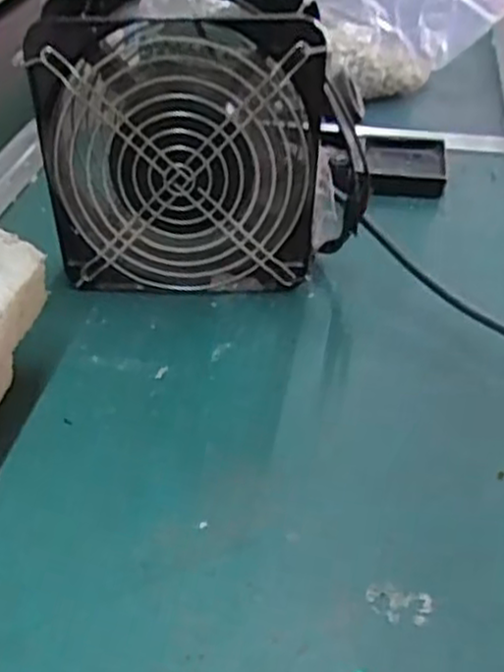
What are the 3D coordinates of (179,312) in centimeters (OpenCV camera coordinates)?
(-4.5, -1.1, 44.3)

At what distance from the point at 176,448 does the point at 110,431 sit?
0.120 feet

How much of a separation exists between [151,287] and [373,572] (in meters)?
0.238

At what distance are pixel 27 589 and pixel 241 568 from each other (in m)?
0.090

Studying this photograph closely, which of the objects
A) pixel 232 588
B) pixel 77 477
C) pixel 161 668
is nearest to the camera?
pixel 161 668

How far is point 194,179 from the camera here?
16.38 inches

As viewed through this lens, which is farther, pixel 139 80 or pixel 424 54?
pixel 424 54

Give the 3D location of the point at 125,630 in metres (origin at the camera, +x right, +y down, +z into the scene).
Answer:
(-0.050, 0.117, 0.267)

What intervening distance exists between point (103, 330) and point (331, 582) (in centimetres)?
21.1

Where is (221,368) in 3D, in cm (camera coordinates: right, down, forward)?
(-1.7, 2.0, 40.0)

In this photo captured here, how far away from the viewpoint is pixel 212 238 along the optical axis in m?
0.436

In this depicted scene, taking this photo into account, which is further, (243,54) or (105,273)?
(105,273)

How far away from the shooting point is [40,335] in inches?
16.47

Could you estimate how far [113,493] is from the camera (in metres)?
0.324

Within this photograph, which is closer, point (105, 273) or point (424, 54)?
point (105, 273)

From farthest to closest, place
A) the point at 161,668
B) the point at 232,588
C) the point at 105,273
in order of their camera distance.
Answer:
the point at 105,273, the point at 232,588, the point at 161,668

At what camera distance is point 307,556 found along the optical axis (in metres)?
0.298

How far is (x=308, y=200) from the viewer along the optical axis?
0.432m

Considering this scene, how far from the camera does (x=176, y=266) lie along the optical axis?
1.473 ft

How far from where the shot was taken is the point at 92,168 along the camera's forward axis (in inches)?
16.35

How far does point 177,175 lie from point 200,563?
218 millimetres

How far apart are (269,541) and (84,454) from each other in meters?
0.103

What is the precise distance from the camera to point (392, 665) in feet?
0.843
